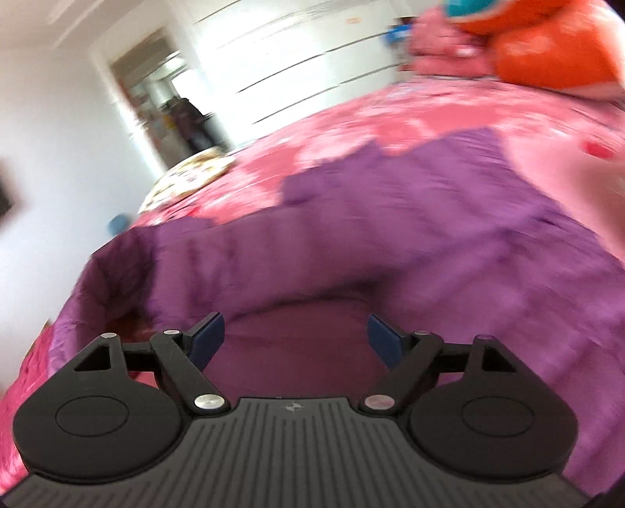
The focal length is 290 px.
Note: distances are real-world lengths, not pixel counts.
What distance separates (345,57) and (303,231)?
223.5cm

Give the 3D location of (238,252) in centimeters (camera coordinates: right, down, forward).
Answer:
(-7.2, -0.5, 28.5)

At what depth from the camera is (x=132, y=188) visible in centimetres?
229.4

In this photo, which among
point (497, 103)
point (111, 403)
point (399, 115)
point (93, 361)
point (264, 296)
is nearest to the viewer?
point (111, 403)

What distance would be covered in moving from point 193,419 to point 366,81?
8.035ft

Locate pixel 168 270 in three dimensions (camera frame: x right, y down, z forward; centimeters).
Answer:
(-15.9, 1.5, 29.6)

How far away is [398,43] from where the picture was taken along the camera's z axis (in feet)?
4.913

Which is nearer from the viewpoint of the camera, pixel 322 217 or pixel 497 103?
pixel 322 217

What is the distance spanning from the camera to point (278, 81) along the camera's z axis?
1.968 metres

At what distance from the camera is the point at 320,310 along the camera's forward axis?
22.6 centimetres

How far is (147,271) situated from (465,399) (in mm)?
402

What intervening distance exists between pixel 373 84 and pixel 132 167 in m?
2.348

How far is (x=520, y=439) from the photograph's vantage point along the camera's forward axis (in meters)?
0.037

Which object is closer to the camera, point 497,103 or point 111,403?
point 111,403

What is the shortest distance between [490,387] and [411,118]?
65.5 cm

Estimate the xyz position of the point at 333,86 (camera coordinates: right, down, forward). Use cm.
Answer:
(18.5, -136.3, 199.7)

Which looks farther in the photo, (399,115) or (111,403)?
(399,115)

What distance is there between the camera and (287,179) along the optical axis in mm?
389

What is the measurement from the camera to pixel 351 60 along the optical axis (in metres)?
1.870

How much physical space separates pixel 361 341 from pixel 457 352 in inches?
4.40

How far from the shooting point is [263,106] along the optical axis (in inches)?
82.26

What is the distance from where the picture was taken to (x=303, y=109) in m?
2.106

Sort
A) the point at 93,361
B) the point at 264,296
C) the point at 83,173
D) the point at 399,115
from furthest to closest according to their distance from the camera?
the point at 83,173 > the point at 399,115 > the point at 264,296 > the point at 93,361
